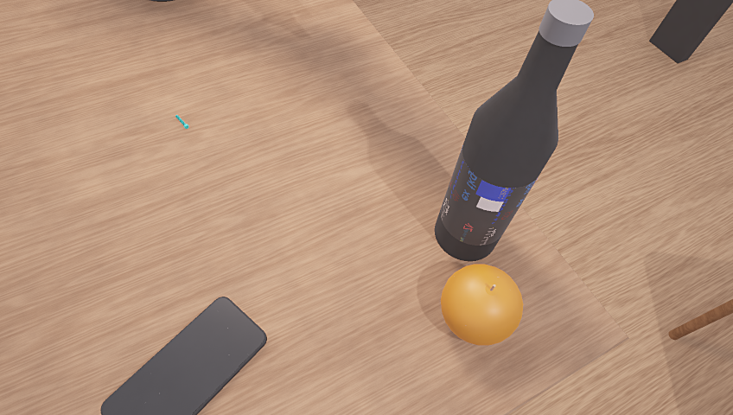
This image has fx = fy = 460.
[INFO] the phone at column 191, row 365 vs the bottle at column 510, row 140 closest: the bottle
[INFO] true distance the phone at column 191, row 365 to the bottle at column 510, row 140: 0.366 metres
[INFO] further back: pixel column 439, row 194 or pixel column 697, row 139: pixel column 697, row 139
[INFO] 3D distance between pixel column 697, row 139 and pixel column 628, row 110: 0.272 metres
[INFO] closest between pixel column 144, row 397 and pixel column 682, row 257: pixel column 144, row 397
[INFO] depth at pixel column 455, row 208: 0.475 metres
